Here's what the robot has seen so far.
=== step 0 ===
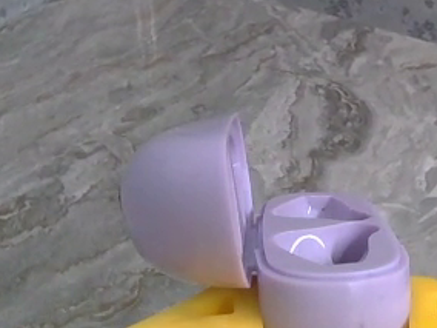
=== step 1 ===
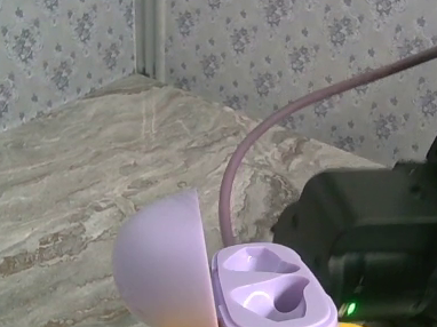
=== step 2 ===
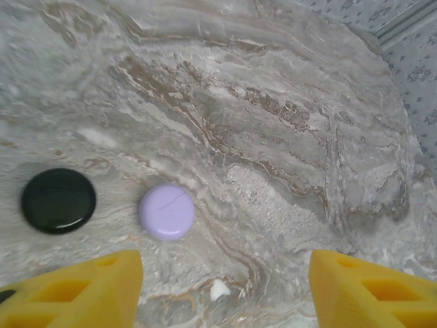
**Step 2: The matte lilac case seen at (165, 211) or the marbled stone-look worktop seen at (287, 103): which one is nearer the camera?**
matte lilac case

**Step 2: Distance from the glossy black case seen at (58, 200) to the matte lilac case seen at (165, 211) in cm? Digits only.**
8.1

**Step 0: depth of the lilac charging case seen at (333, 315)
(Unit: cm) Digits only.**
7.2

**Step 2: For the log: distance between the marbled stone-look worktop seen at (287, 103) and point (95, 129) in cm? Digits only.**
26.6

